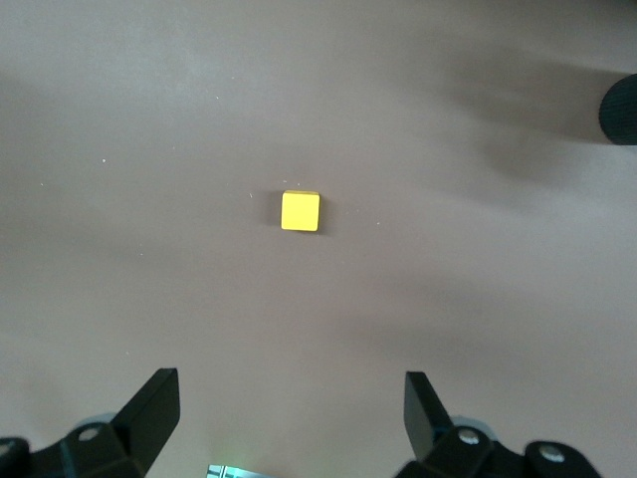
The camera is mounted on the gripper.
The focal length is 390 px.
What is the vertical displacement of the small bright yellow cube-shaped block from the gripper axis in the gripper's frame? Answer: Up by 6.4 cm.
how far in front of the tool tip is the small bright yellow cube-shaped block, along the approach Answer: 36.6 cm.
